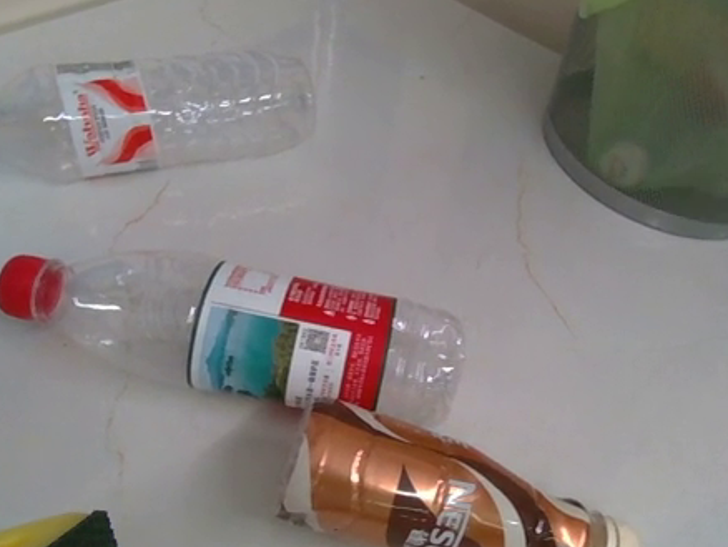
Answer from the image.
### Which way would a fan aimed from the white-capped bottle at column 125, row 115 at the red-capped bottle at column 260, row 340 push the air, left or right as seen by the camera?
right

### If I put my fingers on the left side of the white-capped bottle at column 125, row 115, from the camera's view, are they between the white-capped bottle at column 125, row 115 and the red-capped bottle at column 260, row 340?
no

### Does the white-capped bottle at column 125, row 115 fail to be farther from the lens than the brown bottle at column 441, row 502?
no

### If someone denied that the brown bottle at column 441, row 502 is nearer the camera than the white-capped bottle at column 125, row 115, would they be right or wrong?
wrong

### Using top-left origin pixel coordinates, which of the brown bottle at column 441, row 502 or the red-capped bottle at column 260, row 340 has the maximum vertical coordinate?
the brown bottle

